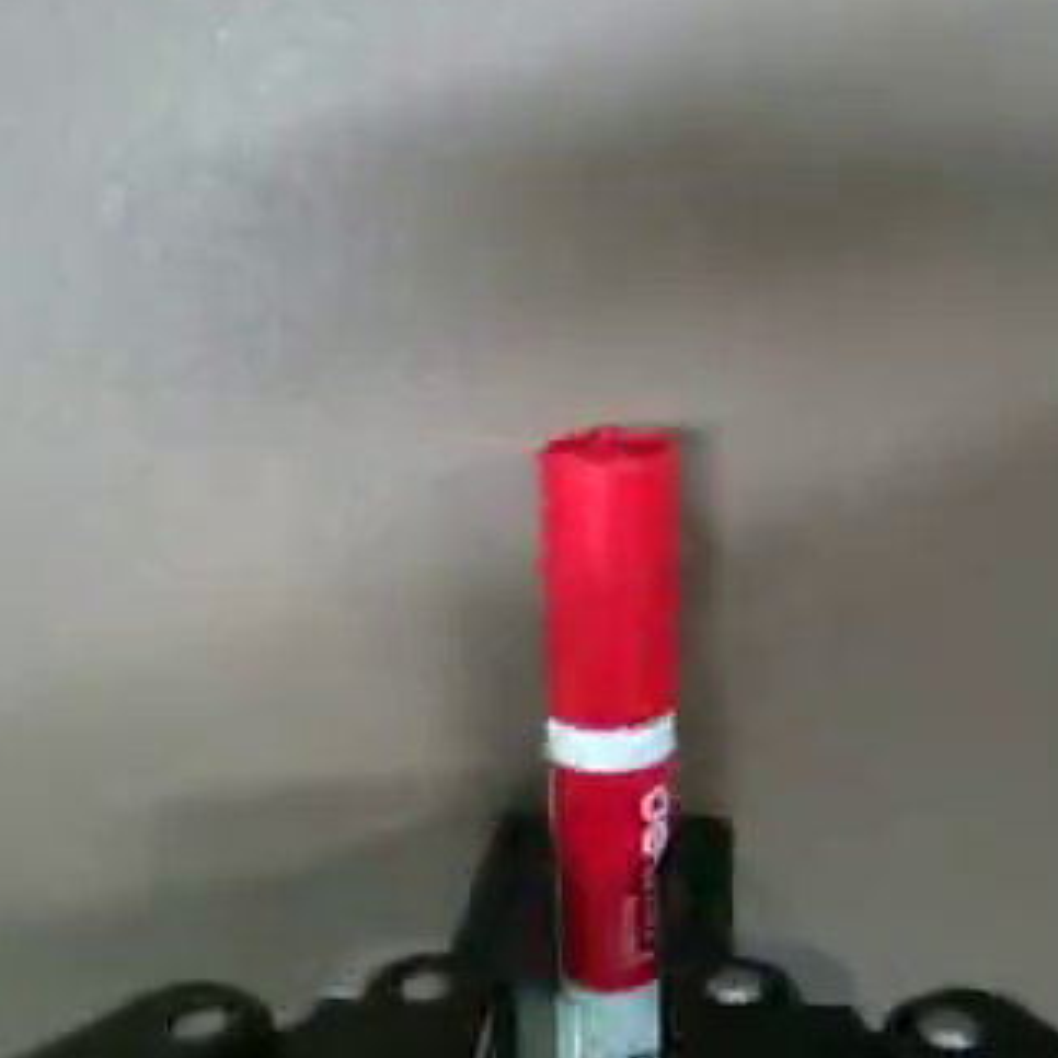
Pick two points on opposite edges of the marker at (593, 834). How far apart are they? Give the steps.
Actual span ≈ 1.3 cm
Endpoints: (553, 834), (668, 834)
Span in pixels = 668 − 553 = 115 px
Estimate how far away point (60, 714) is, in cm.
15.7
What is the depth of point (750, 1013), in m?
0.105
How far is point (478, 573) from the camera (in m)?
0.153
